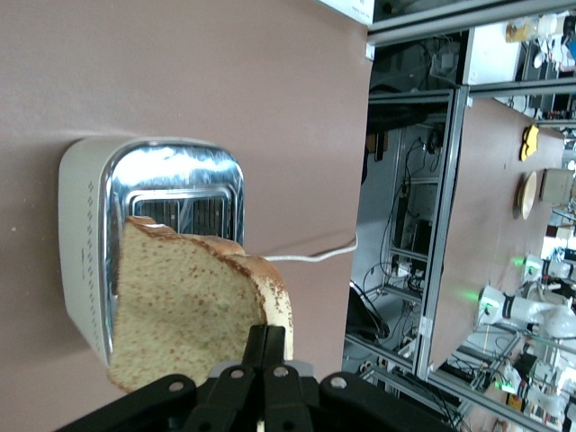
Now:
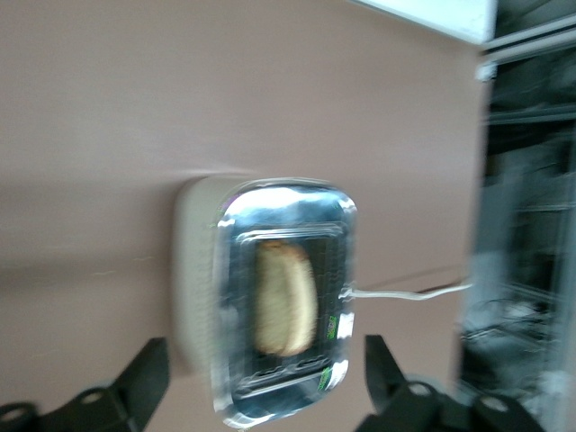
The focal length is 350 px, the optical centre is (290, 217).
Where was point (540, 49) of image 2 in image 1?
[414, 36]
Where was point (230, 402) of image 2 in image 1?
hidden
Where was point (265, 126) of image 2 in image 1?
[157, 86]
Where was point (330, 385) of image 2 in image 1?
hidden
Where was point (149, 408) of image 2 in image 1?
on the gripper
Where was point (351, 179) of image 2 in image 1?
[248, 146]
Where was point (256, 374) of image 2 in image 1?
hidden
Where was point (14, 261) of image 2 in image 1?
out of view
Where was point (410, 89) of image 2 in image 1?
[305, 61]
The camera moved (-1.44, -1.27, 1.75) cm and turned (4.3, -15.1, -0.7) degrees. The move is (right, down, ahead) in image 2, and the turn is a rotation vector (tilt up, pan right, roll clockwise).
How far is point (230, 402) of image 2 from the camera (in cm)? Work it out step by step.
In image 1: hidden, so can't triangulate
Depth by eye ≈ 33.0 cm
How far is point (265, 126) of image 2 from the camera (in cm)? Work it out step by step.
In image 1: (157, 86)
Lens distortion: small
Corrected for the turn = (157, 86) rotated by (-4.3, 15.1, 0.7) degrees = (258, 121)
Disparity in x = 258 − 265 = -7 px, too small to triangulate
Depth by eye ≈ 50.1 cm
